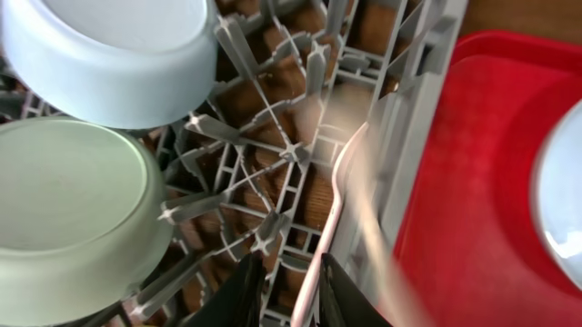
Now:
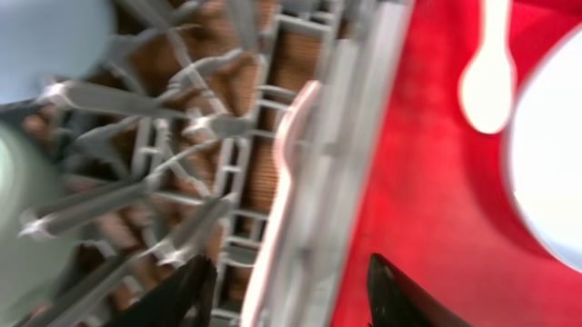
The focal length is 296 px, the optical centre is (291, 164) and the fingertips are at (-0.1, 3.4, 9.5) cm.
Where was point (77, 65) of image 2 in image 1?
[193, 103]
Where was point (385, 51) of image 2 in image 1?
[426, 106]
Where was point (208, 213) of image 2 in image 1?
[272, 224]
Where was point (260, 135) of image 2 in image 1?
[316, 164]
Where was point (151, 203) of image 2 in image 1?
[223, 213]
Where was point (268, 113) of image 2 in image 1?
[323, 147]
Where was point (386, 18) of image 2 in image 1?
[425, 82]
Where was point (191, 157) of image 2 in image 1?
[258, 178]
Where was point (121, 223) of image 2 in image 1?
[193, 229]
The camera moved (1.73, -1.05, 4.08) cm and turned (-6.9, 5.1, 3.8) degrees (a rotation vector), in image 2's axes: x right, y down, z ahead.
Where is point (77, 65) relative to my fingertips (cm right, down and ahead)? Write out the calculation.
In image 1: (193, 103)
Lens distortion: small
Without the rotation = (193, 103) rotated by (6.9, -5.1, -3.8) degrees = (154, 70)
Shift in x = 154 - 77 = 77 px
Pixels from centre = 154 - 291 = -137 px
Depth = (focal length · move right - pixels from centre · move ahead) / shift = (296 · 1.73 - (-137) · 4.08) / 77 = (512.08 - (-558.96)) / 77 = 1071.04 / 77 = 13.9 cm
Right of the camera ≈ -10.2 cm
Down from the camera ≈ -4.7 cm
From the fingertips = (right, down, depth) - fingertips = (-10.2, -4.7, 13.9) - (-0.1, 3.4, 9.5) = (-10.1, -8.1, 4.4) cm
Would closing now pinch that exact spot? no
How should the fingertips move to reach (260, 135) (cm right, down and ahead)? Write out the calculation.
In image 1: (316, 164)
Lens distortion: small
Without the rotation = (316, 164) rotated by (6.9, -5.1, -3.8) degrees = (288, 127)
Shift in x = 288 - 260 = 28 px
Pixels from centre = 288 - 291 = -3 px
Depth = (focal length · move right - pixels from centre · move ahead) / shift = (296 · 1.73 - (-3) · 4.08) / 28 = (512.08 - (-12.24)) / 28 = 524.32 / 28 = 18.7 cm
Right of the camera = (x - centre x) · depth / focal length = (260 - 291) · 18.7 / 296 = -2.0 cm
Down from the camera = (y - centre y) · depth / focal length = (135 - 164) · 18.7 / 296 = -1.8 cm
From the fingertips = (right, down, depth) - fingertips = (-2.0, -1.8, 18.7) - (-0.1, 3.4, 9.5) = (-1.9, -5.2, 9.2) cm
Would closing now pinch that exact spot? no
